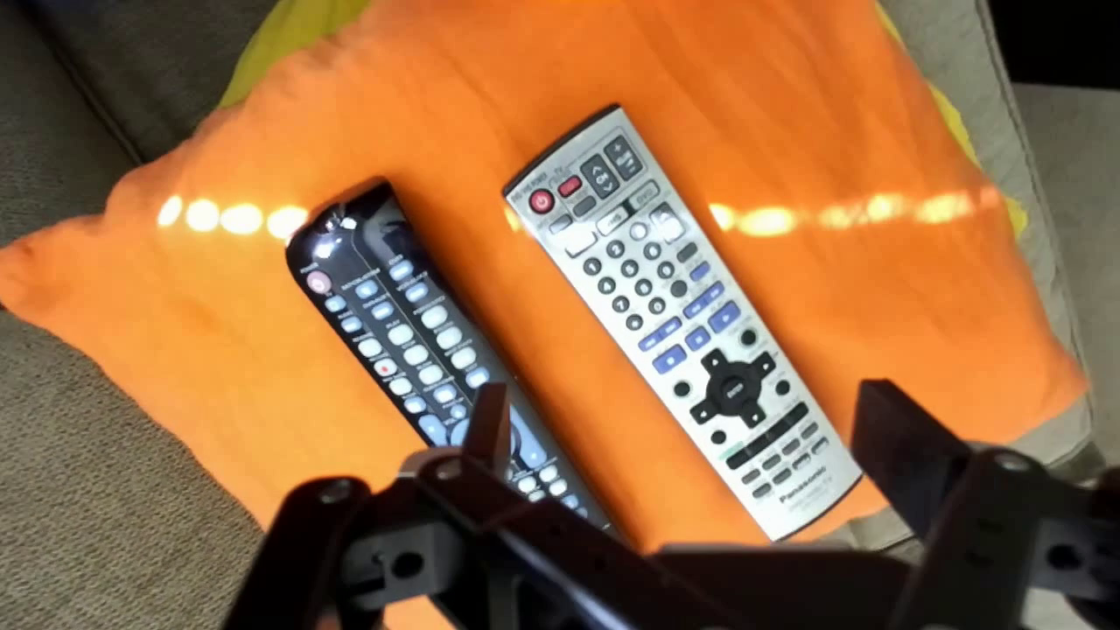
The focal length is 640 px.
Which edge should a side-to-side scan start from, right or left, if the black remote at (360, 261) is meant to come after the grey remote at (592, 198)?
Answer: Right
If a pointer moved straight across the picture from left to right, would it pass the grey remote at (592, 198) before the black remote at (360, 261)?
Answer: No
